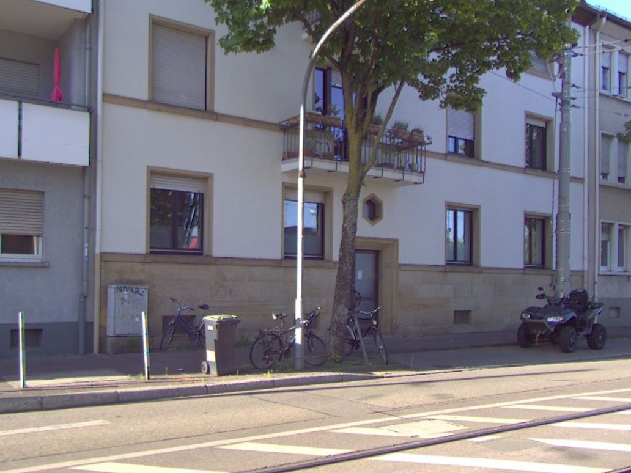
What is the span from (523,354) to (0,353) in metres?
10.8

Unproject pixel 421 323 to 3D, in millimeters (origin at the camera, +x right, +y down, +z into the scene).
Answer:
(2898, 2361, 17420)

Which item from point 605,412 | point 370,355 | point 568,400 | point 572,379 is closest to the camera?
point 605,412

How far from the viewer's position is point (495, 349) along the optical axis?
1448 centimetres

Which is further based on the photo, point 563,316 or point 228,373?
point 563,316

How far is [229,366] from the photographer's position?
31.3 feet

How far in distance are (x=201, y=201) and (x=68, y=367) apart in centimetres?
523

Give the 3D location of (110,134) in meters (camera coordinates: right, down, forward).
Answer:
(-4.13, -1.98, 11.79)

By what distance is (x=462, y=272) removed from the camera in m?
18.6

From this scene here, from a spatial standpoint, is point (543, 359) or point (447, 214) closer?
point (543, 359)

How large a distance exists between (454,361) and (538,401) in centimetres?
420

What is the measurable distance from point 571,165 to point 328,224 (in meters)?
11.2

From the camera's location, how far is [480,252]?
19.1 meters

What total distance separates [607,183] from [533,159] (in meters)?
3.82

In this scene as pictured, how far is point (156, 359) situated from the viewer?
10.1 metres

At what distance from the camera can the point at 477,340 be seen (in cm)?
1596

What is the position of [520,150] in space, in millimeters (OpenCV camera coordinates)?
(6331, -2582, 20544)

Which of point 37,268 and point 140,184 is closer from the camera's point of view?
point 37,268

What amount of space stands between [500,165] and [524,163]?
1142 mm

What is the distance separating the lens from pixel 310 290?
48.8 ft

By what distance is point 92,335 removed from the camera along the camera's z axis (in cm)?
1122

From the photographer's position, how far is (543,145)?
21663 millimetres

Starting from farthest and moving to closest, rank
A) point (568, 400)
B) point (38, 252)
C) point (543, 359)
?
point (543, 359) → point (38, 252) → point (568, 400)
